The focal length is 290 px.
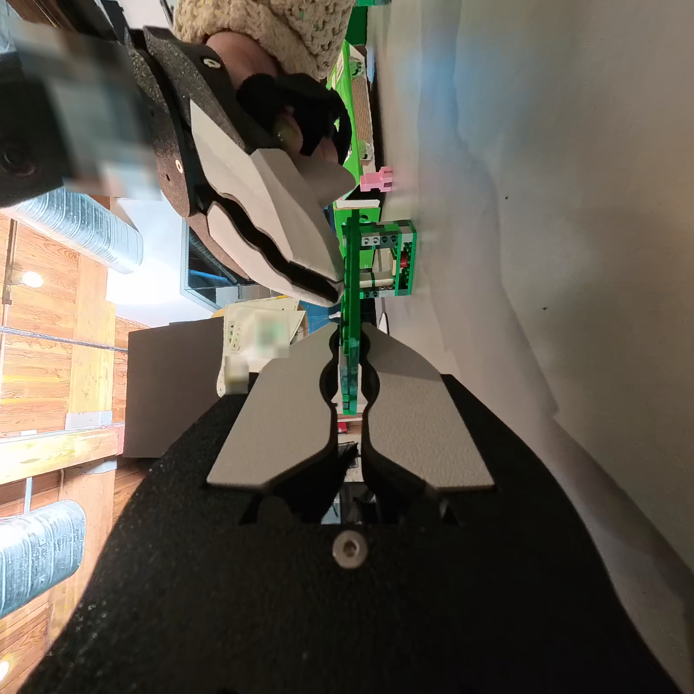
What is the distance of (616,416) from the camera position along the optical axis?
71 mm

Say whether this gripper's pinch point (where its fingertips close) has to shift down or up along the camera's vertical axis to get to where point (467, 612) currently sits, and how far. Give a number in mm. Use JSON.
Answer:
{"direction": "down", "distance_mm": 48}

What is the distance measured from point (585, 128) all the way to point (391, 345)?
79 millimetres

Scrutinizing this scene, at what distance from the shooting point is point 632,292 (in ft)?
0.21

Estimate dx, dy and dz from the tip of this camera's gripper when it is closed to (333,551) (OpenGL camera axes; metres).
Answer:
(-0.003, -0.044, 0.094)

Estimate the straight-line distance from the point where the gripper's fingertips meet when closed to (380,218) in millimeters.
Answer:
406

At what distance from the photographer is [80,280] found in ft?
9.38

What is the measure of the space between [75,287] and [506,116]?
3.91 meters

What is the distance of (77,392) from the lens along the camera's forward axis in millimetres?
2716

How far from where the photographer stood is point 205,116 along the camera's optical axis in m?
0.12

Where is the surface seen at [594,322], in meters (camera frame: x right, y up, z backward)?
(0.064, 0.006, -0.075)

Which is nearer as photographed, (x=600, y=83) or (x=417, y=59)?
(x=600, y=83)

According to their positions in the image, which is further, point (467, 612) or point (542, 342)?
point (542, 342)

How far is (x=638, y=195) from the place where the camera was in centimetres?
6.2

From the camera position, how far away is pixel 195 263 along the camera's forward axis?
12.909 ft

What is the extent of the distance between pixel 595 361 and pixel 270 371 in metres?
0.09

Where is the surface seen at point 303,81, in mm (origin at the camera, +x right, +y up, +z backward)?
(-21, 129, -141)

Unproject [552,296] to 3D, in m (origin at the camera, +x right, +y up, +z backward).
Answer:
(0.064, 0.016, -0.090)

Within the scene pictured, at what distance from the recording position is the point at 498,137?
115 mm

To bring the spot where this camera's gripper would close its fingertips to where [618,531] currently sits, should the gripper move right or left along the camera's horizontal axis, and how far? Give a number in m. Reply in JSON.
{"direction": "right", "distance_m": 0.067}

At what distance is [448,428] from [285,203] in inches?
3.90

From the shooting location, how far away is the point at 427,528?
0.172 feet

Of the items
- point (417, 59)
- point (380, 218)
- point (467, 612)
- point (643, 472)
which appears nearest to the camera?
point (467, 612)

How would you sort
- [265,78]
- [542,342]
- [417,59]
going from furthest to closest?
[417,59], [265,78], [542,342]

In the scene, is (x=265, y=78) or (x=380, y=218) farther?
(x=380, y=218)

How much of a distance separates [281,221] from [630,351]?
0.376 feet

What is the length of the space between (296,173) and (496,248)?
88 millimetres
